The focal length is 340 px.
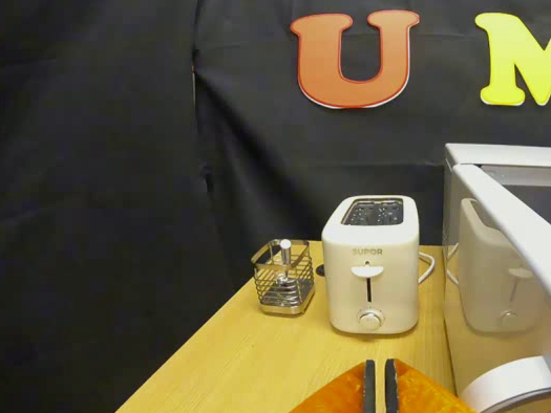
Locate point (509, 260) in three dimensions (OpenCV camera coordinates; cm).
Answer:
(11.6, 3.1, 13.6)

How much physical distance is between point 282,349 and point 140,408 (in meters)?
0.207

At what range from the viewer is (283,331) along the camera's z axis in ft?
1.396

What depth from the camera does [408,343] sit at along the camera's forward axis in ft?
1.167

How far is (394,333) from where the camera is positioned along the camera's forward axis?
14.90 inches

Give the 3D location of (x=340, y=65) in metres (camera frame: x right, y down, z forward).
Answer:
(0.125, -0.366, 0.696)

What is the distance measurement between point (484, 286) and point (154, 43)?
823 millimetres

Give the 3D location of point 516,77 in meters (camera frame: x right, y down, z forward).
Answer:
(0.521, -0.361, 0.570)

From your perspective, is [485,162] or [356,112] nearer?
[485,162]

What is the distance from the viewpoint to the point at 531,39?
53.0cm

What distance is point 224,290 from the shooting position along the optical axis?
0.879 m

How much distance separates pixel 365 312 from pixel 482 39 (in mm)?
721

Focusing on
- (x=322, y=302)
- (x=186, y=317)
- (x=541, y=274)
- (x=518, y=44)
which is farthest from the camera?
(x=186, y=317)

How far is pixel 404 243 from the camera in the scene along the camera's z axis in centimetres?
34.3

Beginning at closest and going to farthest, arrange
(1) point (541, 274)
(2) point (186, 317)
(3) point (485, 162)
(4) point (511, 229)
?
1. (1) point (541, 274)
2. (4) point (511, 229)
3. (3) point (485, 162)
4. (2) point (186, 317)

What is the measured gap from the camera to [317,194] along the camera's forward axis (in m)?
0.770

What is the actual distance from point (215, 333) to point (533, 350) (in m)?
0.414

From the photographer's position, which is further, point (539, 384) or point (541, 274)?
point (541, 274)

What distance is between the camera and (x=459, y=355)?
0.246 m

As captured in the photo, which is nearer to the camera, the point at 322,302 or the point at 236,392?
the point at 236,392

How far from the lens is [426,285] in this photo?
48.1 cm

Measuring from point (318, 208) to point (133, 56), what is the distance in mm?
604

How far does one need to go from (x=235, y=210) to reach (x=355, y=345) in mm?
534
